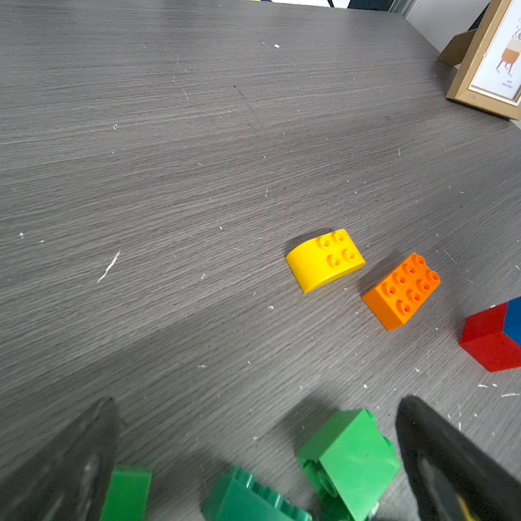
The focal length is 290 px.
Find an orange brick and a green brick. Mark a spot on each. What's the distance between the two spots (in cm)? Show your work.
Orange brick: at (403, 291), depth ≈ 22.9 cm
Green brick: at (351, 463), depth ≈ 14.9 cm
Gap in the image plane ≈ 9.9 cm
Depth gap = 22.9 - 14.9 = 8.0 cm
Distance = √(gap in the image plane² + depth gap²) = √(9.9² + 8.0²) = 12.7 cm
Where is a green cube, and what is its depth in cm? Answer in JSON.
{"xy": [125, 505], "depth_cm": 11.8}
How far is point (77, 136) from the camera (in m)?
0.235
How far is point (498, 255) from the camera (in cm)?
32.4
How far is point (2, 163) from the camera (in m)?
0.205
